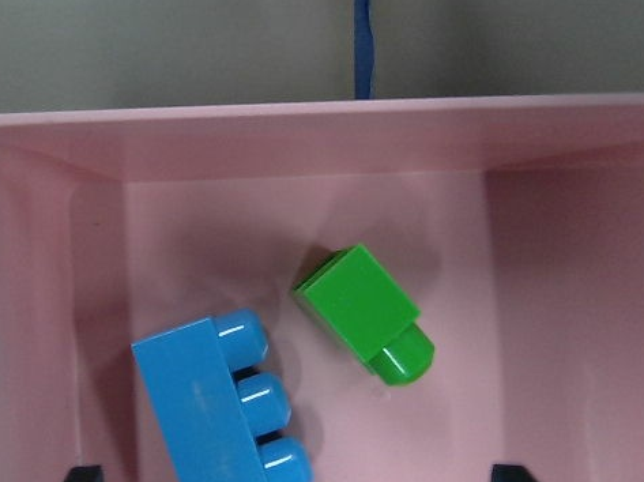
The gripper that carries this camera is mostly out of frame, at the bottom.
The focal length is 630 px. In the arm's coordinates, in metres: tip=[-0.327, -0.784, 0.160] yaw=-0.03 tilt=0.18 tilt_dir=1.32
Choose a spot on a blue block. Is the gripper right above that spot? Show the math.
Blue block: at (223, 429)
Spot straight below the gripper: (271, 392)
Error right in the image ≈ -0.023 m
Error up in the image ≈ -0.015 m
Image right, in the arm's axes = (cos(yaw), sin(yaw)) = (cos(-0.03), sin(-0.03)) = (1.000, -0.030)
Image up, in the arm's axes = (-sin(yaw), cos(yaw)) = (0.030, 1.000)
Move = error right × image right + error up × image up = -0.023 × (1.000, -0.030) + (-0.015) × (0.030, 1.000) = (-0.023, -0.014) m
Goal = tip + move = (-0.327, -0.784) + (-0.023, -0.014) = (-0.350, -0.798) m
Distance to move = √((-0.023)² + (-0.014)²) = 0.027 m
Lined up (within 0.02 m)? 0.027 ≥ 0.02, so no
